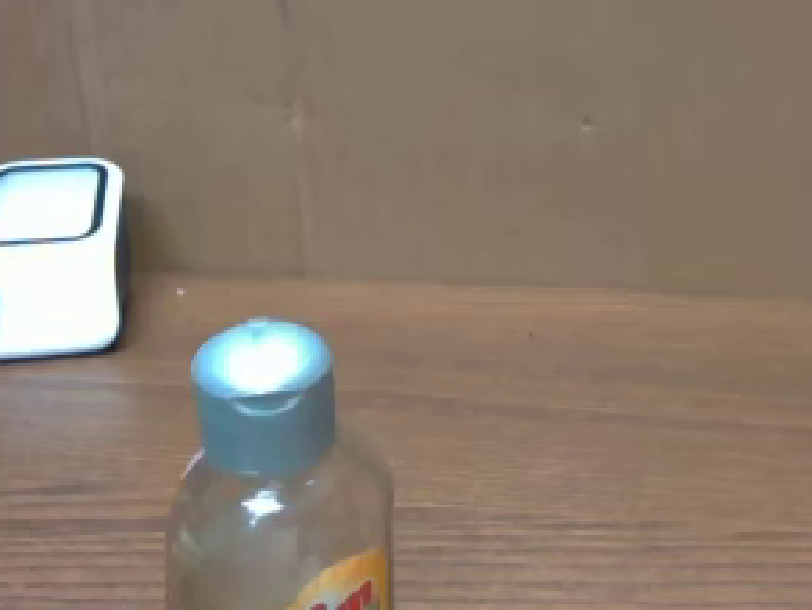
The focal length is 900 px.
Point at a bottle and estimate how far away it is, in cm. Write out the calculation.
Pixel: (281, 597)
Opposite edges: (167, 577), (389, 566)
Span in the image = sqrt((389 - 167)^2 + (577 - 566)^2) = 222 px
Real span: about 5.3 cm
Depth = focal length * real span / span in the image = 900 * 5.3 / 222 = 21.5 cm
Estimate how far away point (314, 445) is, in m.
0.202
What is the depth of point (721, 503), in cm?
41.0
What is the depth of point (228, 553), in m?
0.205
